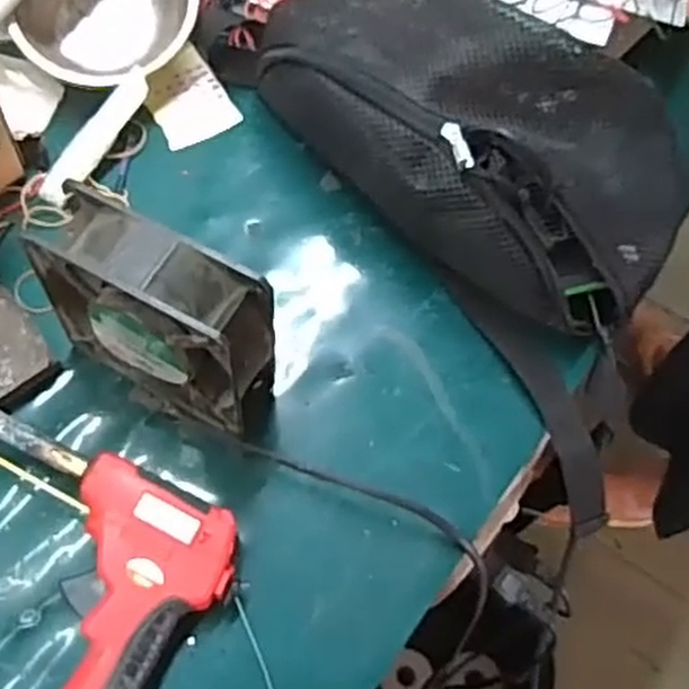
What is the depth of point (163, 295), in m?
0.411
